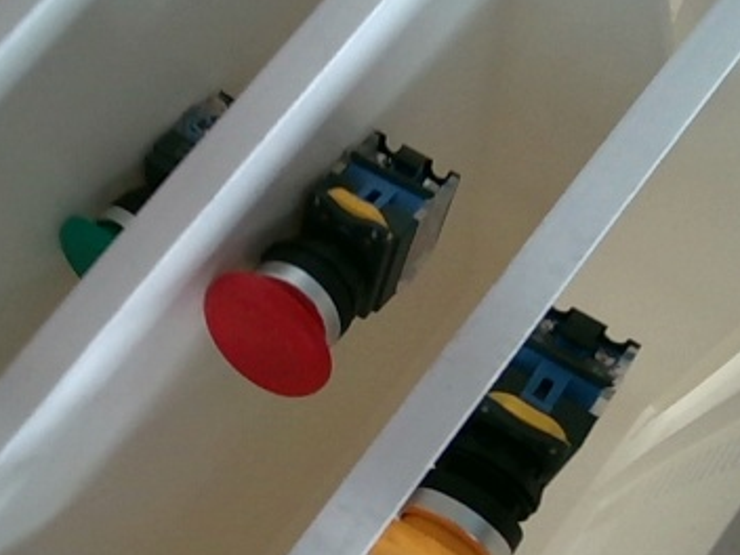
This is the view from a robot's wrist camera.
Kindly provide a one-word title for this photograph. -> Pushbuttons
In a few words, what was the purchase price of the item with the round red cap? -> Its price cannot be determined.
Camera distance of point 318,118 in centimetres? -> roughly 20.3 cm
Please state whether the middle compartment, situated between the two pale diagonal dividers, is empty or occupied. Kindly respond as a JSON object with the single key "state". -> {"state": "occupied"}
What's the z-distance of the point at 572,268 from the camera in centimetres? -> roughly 17.8 cm
